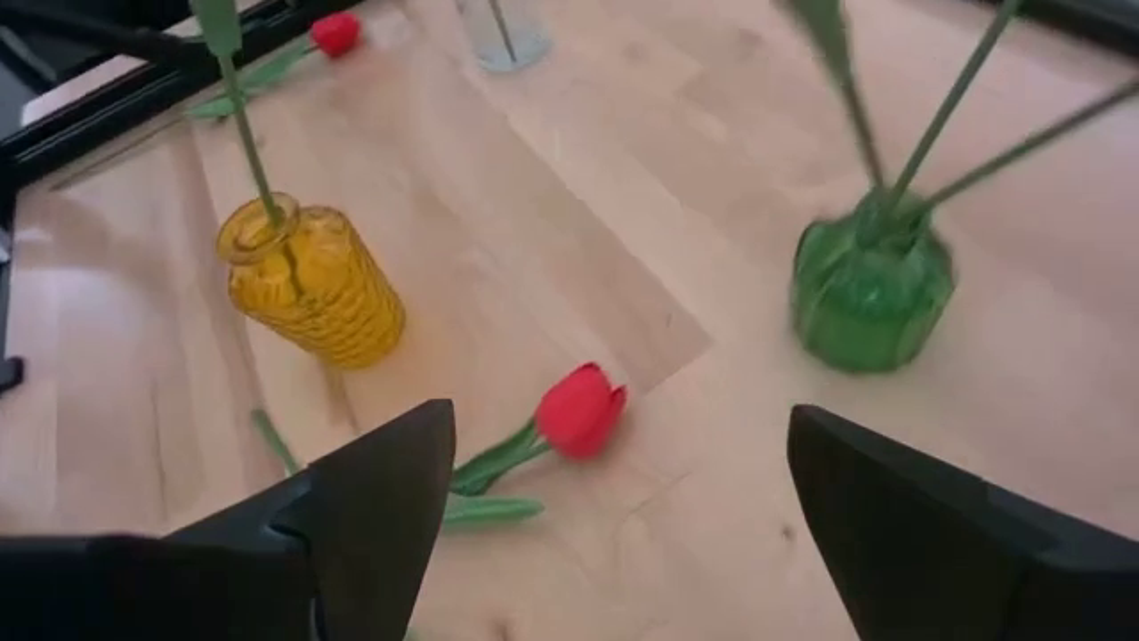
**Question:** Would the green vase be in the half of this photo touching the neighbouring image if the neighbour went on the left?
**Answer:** no

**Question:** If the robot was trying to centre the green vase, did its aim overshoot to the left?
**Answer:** yes

